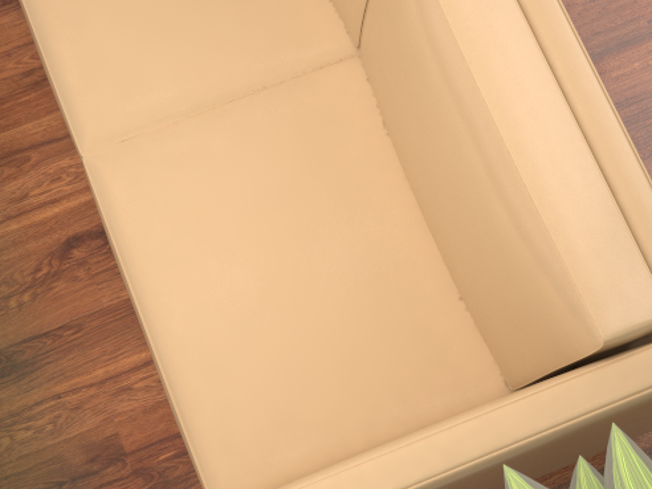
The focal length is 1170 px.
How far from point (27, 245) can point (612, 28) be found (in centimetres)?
146

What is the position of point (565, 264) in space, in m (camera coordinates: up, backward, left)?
(-0.03, -1.75, -0.36)

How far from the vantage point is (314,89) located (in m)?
2.35

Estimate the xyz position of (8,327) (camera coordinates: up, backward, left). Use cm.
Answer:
(-19, -264, 71)

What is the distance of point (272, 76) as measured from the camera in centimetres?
236

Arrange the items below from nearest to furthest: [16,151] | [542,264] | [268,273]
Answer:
[542,264]
[268,273]
[16,151]

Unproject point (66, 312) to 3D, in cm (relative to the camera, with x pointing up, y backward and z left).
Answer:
(-15, -264, 58)

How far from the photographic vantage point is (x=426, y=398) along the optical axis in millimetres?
2135

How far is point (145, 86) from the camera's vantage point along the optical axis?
7.70 feet

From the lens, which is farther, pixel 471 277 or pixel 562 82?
pixel 471 277

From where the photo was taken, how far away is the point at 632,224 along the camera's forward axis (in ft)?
5.93

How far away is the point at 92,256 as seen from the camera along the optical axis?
2.68 m

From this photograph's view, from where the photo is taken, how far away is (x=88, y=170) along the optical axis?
2.32 metres

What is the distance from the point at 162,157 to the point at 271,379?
496 mm

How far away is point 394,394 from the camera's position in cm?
213

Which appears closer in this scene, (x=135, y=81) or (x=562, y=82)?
(x=562, y=82)

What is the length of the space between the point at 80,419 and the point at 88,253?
383 millimetres

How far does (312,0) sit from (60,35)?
51cm

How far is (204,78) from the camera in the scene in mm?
2353

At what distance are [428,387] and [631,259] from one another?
52 centimetres

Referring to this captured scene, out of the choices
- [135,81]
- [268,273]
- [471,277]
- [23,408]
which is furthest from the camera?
[23,408]

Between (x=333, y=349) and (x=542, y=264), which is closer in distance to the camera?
(x=542, y=264)

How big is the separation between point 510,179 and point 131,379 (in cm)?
112
